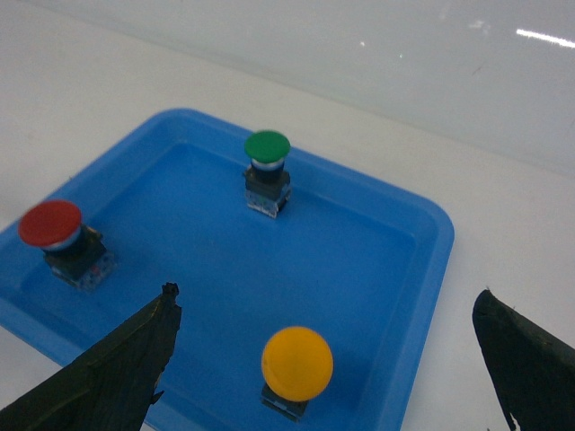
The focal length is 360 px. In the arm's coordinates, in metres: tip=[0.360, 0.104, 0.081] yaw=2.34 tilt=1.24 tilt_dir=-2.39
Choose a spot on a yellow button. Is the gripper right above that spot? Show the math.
Yellow button: at (296, 364)
Going straight down, the gripper lands at: (303, 406)
Offset right in the image: about -0.003 m
Offset up in the image: about 0.020 m
Image right, in the arm's axes = (cos(yaw), sin(yaw)) = (cos(2.34), sin(2.34)) = (-0.696, 0.718)
Image up, in the arm's axes = (-sin(yaw), cos(yaw)) = (-0.718, -0.696)
Move = offset right * image right + offset up * image up = -0.003 * (-0.696, 0.718) + 0.020 * (-0.718, -0.696) = (-0.012, -0.016) m
Target = tip + move = (0.360, 0.104) + (-0.012, -0.016) = (0.348, 0.088) m
Distance to move = sqrt((-0.012)^2 + (-0.016)^2) = 0.02000 m
Lined up (within 0.02 m)? 0.02000 >= 0.02, so no
